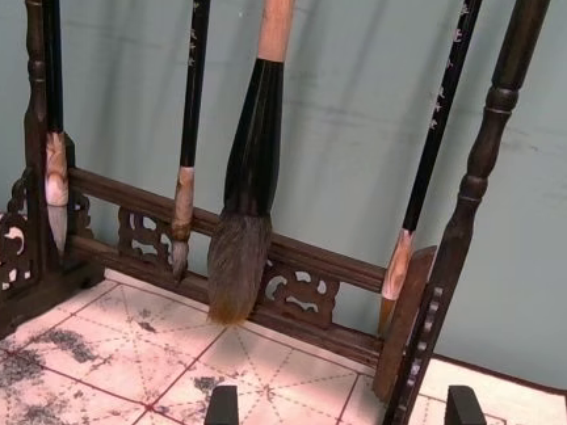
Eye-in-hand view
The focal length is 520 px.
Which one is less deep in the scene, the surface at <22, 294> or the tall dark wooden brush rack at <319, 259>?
The tall dark wooden brush rack at <319, 259>.
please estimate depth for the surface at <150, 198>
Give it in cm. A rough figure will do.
Approximately 31 cm.
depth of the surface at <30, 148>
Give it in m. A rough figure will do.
Approximately 0.33 m.
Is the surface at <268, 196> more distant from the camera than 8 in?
Yes.
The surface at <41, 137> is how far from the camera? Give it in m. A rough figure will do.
Approximately 0.32 m.
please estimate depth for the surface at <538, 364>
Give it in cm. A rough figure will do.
Approximately 36 cm.
